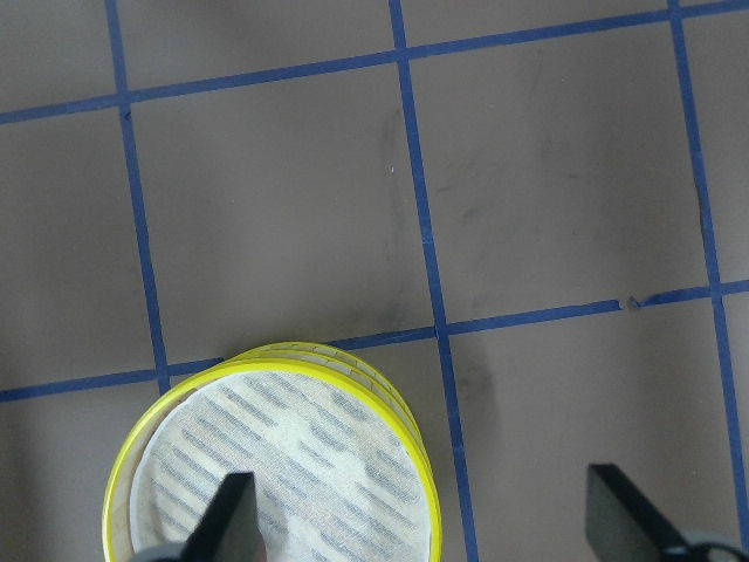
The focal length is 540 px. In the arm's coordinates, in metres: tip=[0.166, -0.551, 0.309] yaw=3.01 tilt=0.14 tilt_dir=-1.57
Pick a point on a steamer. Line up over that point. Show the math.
Steamer: at (276, 467)
Going straight down, the gripper lands at: (399, 364)
Error right in the image ≈ -0.089 m
Error up in the image ≈ -0.063 m
Image right, in the arm's axes = (cos(yaw), sin(yaw)) = (cos(3.01), sin(3.01)) = (-0.991, 0.131)
Image up, in the arm's axes = (-sin(yaw), cos(yaw)) = (-0.131, -0.991)
Move = error right * image right + error up * image up = -0.089 * (-0.991, 0.131) + (-0.063) * (-0.131, -0.991) = (0.096, 0.051) m
New position = tip + move = (0.166, -0.551) + (0.096, 0.051) = (0.262, -0.500) m
Distance to move = sqrt(0.096^2 + 0.051^2) = 0.109 m
Lined up before the move (within 0.02 m)? 0.109 >= 0.02, so no
